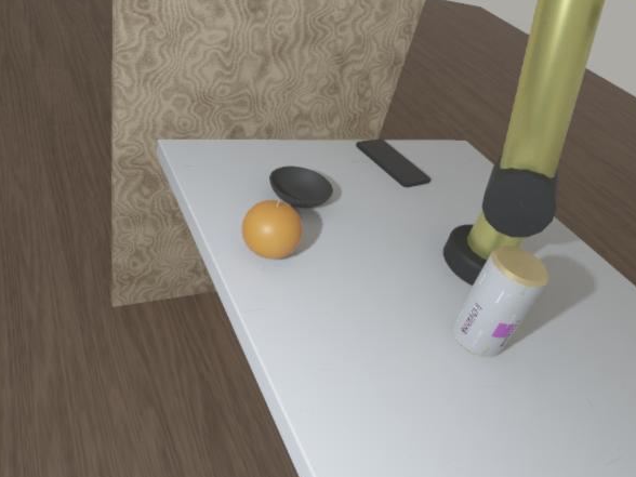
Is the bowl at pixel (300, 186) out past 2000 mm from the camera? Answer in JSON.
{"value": false}

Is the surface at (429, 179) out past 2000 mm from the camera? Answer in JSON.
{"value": false}

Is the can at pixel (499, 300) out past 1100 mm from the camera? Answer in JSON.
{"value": false}

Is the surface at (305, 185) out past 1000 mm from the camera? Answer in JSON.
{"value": false}

